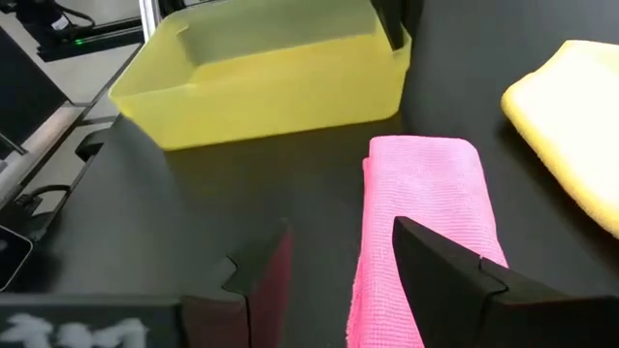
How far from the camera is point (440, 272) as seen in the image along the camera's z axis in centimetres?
7.3

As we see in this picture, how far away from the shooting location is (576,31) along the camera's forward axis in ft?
0.984

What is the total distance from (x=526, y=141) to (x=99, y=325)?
258mm

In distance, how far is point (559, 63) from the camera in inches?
10.02

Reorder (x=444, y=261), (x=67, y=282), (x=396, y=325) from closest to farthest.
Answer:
(x=444, y=261)
(x=396, y=325)
(x=67, y=282)

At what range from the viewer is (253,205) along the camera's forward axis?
0.243 metres

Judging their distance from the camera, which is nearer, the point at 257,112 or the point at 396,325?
the point at 396,325

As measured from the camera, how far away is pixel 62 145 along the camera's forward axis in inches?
79.74

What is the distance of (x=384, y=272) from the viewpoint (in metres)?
0.174

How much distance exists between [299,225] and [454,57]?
233 mm

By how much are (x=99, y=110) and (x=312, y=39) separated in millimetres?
2409

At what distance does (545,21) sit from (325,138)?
0.265m

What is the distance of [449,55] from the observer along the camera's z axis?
317 mm

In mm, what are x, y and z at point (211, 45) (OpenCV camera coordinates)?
(-119, -156, 382)

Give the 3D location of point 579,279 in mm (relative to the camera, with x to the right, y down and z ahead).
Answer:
(145, 57, 167)

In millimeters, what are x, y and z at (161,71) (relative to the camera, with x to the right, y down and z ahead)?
(-155, -108, 331)

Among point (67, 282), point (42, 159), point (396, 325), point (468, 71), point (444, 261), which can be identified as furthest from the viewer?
point (42, 159)

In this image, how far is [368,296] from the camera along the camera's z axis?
0.169 m

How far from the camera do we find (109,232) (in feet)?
0.839

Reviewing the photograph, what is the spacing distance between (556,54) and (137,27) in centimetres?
58.5

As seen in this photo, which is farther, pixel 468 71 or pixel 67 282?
pixel 468 71

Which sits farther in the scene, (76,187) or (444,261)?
(76,187)

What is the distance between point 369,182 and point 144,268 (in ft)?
0.563
